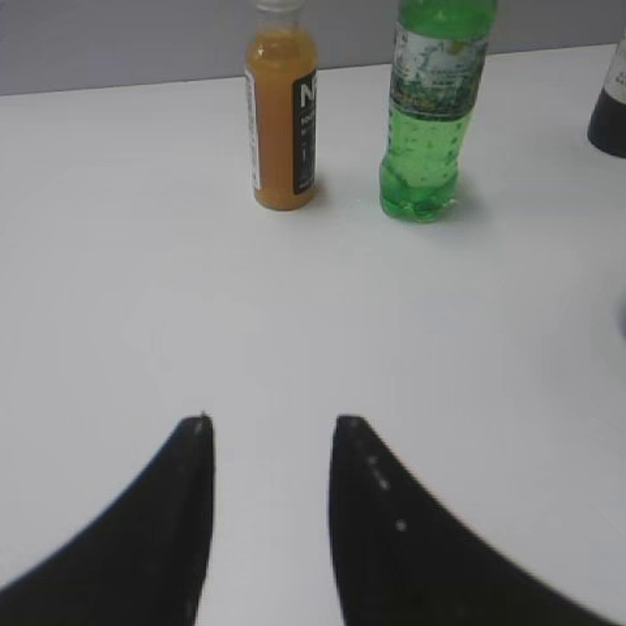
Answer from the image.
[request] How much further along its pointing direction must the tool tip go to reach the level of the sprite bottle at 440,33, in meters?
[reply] Approximately 0.304 meters
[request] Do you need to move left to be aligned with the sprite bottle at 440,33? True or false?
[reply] False
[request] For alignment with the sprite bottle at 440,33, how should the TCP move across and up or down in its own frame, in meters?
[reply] 0.101 meters to the right; 0.084 meters up
